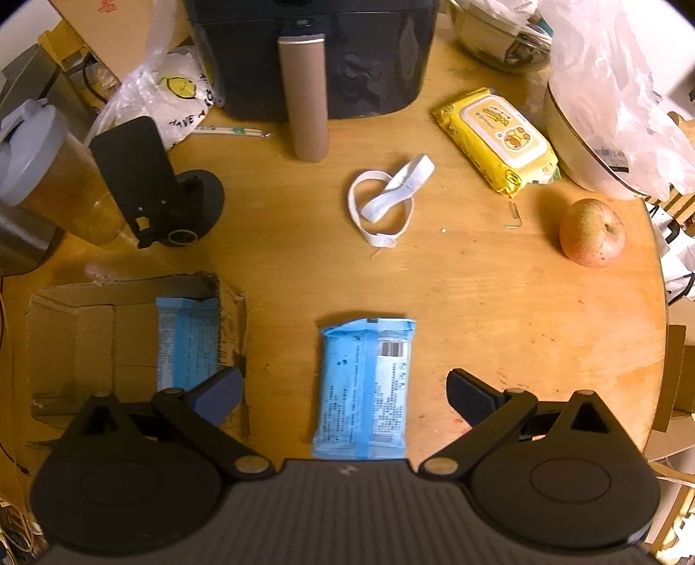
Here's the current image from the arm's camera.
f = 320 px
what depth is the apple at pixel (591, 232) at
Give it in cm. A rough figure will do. Approximately 24 centimetres.
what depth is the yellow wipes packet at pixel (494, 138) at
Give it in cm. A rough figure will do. Approximately 29 centimetres.
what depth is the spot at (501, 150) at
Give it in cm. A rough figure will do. Approximately 28 centimetres.
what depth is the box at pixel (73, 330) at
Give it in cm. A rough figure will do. Approximately 27 centimetres.
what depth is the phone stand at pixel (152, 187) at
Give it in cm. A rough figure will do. Approximately 22 centimetres.
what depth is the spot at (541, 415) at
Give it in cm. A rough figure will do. Approximately 8 centimetres.
